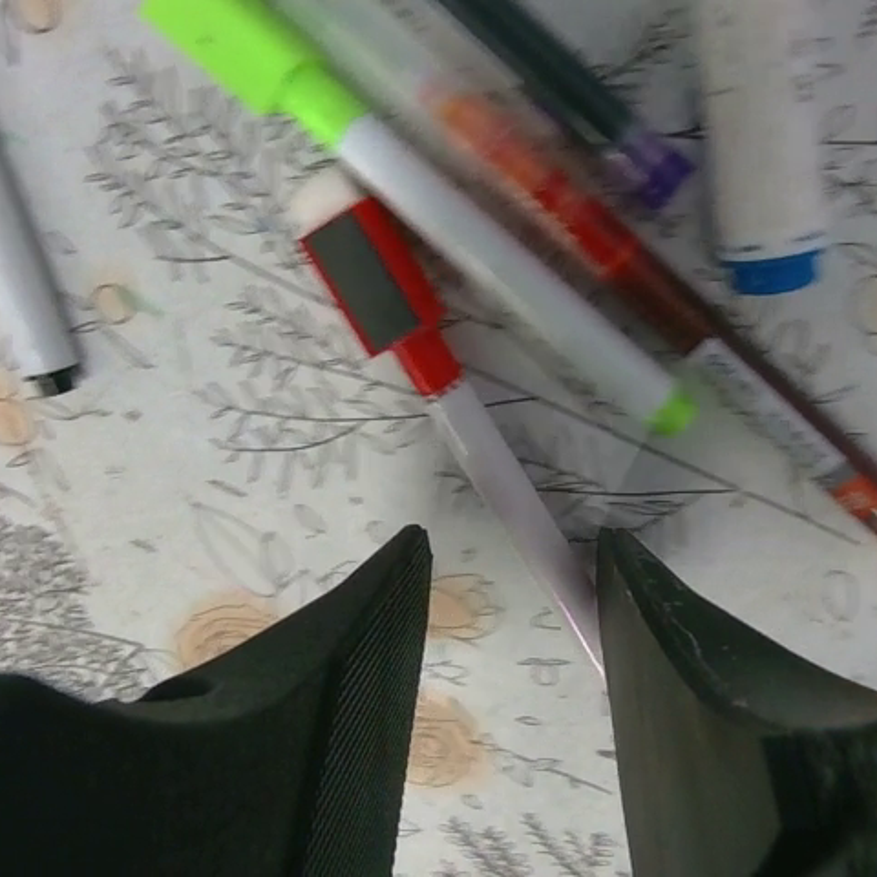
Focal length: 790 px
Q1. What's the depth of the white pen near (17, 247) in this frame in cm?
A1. roughly 15.0cm

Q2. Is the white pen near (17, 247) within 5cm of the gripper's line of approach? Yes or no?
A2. no

